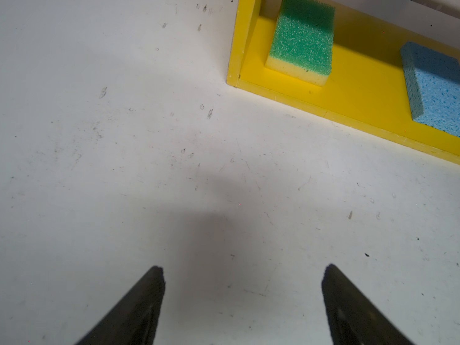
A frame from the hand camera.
How far must I translate sideways so my jaws align with the green sponge @ <301, 39>? Reply in plain English.
Answer:
The lateral move that lines the hand up with the green sponge @ <301, 39> is 6.4 centimetres right.
How far left or right of the fingertips is the light blue sponge @ <442, 92>? Reply in plain English.
Answer:
Relative to the jaws, the side-to-side position of the light blue sponge @ <442, 92> is 23.7 centimetres right.
How much higher or lower than the tool line is the light blue sponge @ <442, 92>, as seen by the wrist camera? Reply in plain English.
Answer:
Relative to where the jaws point in the wrist view, the light blue sponge @ <442, 92> is 3.9 centimetres up.
If we only count the gripper's forward direction, how far is the light blue sponge @ <442, 92> from the fingertips? Reply in plain English.
Answer:
Counting only the direction the gripper points, the light blue sponge @ <442, 92> is ahead of the jaw tips by 18.8 centimetres.
Q: Based on the wrist camera image, which vertical direction must the end effector shift to point directly at the green sponge @ <301, 39>? Reply in plain English.
Answer:
In image space, the end effector points at the green sponge @ <301, 39> after moving up.
Looking down the gripper's axis, how far ahead of the tips is the green sponge @ <301, 39>? Reply in plain English.
Answer:
Depth-wise, along the approach, the green sponge @ <301, 39> lies in front of the fingers by 19.3 centimetres.
